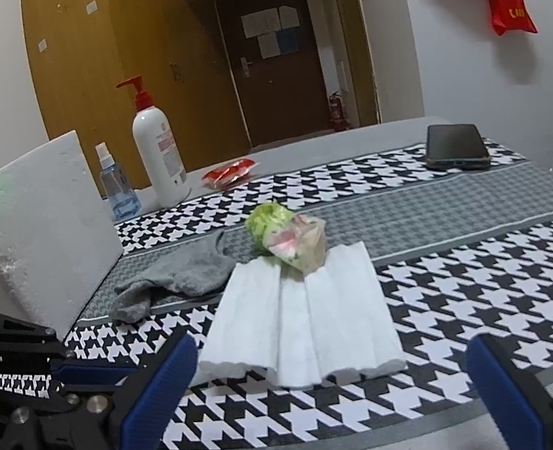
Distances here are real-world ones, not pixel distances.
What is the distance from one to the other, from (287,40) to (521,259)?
3.918 meters

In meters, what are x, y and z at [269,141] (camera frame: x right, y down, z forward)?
(-0.111, -1.044, 4.013)

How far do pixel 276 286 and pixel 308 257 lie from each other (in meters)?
0.031

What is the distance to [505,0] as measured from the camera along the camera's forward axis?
0.845 m

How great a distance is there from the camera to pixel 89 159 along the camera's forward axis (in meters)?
1.500

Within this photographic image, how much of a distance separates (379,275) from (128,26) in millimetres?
1784

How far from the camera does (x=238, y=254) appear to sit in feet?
0.950

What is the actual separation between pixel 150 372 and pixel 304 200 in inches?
11.12

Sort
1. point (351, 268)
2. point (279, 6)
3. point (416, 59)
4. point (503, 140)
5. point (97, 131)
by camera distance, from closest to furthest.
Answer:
point (351, 268), point (416, 59), point (503, 140), point (97, 131), point (279, 6)

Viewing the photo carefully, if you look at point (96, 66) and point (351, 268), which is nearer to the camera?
point (351, 268)

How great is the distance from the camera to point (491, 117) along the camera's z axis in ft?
3.880

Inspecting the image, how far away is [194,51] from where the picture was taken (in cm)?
236.5

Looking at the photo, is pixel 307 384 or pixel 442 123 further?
pixel 442 123

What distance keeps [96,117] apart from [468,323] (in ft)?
5.658

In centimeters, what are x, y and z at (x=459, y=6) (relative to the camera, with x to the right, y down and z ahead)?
(71.2, -94.6, 96.9)

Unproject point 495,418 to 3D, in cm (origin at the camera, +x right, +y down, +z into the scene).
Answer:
(6.3, 5.8, 6.7)

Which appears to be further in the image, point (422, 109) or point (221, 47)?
point (221, 47)

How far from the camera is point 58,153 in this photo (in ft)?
0.927

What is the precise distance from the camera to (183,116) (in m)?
2.013

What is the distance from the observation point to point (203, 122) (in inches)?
94.92

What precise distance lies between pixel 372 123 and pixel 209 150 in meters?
1.436

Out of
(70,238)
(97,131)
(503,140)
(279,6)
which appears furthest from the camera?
(279,6)

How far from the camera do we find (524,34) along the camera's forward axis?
96.5 centimetres
